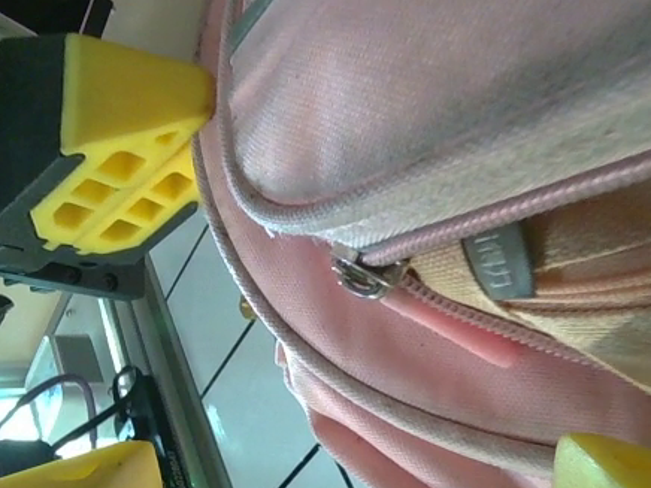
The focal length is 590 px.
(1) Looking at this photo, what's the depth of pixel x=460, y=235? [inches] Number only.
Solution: 3.5
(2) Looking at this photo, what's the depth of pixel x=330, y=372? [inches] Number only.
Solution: 5.2
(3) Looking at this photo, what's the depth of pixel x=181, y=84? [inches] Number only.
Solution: 6.2
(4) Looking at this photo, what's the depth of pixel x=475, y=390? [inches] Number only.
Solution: 4.6
